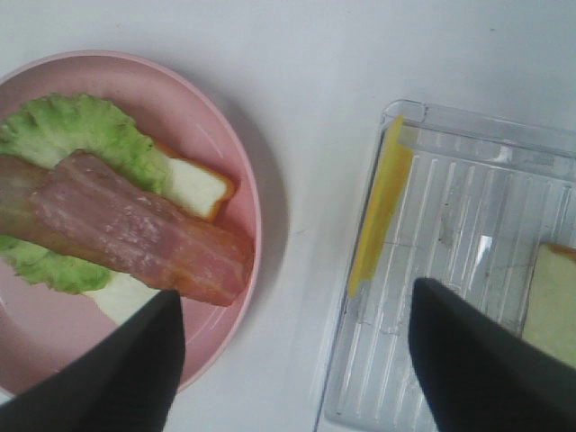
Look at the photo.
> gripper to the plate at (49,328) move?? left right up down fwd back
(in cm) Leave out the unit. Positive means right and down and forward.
[-14.7, 10.4, 13.8]
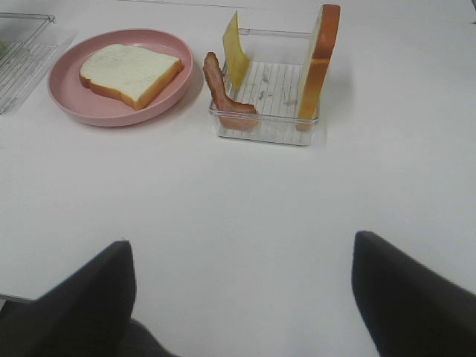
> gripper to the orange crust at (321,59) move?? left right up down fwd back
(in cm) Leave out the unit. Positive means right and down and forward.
[9.7, -3.4, 31.9]
